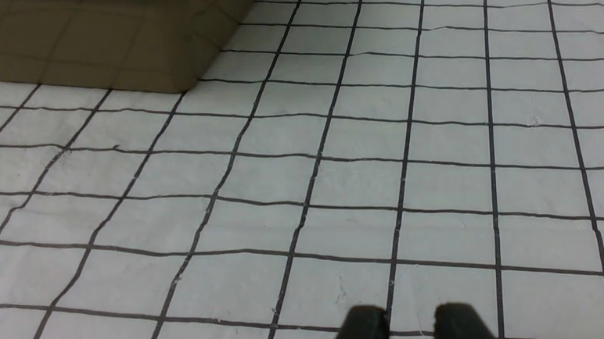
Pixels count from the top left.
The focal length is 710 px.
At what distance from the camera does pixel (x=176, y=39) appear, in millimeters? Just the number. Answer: 435
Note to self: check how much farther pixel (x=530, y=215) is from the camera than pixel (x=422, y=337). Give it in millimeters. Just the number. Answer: 53
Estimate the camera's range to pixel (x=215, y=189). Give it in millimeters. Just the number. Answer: 387
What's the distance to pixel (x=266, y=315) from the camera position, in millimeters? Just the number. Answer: 316
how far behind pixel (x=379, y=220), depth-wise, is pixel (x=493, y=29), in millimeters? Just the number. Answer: 152
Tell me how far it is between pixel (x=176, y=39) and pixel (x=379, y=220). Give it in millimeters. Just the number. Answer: 172
